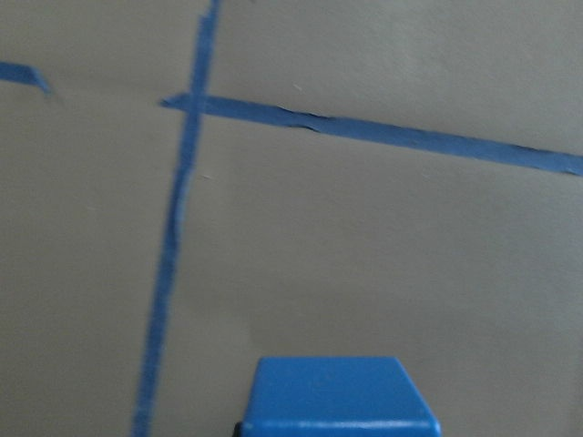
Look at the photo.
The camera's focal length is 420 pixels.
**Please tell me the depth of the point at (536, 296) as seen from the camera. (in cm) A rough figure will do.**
~21 cm.

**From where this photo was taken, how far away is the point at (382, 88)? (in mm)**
~215 mm.

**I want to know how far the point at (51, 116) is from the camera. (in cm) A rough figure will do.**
~23 cm.

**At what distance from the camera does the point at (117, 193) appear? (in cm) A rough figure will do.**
~22 cm.

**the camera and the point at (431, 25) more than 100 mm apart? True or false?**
True.

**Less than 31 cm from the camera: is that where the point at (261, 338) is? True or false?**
True.

